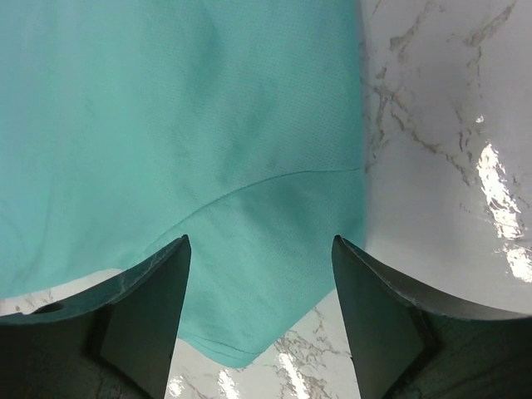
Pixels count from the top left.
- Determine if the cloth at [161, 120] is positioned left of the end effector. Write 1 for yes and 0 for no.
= 1
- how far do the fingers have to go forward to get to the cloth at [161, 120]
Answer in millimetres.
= 81
